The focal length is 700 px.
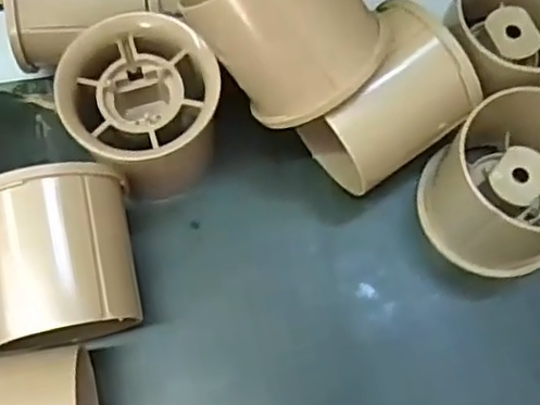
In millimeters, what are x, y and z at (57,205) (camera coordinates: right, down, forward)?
(-71, 1, 230)

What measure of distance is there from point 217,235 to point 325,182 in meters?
0.05

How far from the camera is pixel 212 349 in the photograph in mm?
280

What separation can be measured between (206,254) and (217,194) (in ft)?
0.08

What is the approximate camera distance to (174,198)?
268mm

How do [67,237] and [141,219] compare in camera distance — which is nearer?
[67,237]

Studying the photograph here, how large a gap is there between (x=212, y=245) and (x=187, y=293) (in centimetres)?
2.2

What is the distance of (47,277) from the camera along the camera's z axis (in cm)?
22.5

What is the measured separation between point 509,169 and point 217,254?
0.11m

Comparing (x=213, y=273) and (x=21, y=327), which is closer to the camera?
(x=21, y=327)

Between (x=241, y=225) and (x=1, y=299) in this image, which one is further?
(x=241, y=225)

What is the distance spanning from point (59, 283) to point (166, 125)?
0.06 metres

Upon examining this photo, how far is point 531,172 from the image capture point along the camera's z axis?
24.3cm

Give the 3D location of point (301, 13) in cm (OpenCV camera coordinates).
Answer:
(1.0, -6.1, 22.1)

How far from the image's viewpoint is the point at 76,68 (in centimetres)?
23.8

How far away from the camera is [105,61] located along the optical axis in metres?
0.24

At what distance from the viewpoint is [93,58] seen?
9.47 inches

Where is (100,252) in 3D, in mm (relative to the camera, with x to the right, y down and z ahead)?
(-54, 16, 222)

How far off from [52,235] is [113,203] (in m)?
0.02

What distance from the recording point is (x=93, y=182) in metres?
0.23

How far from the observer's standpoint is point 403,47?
0.768 ft
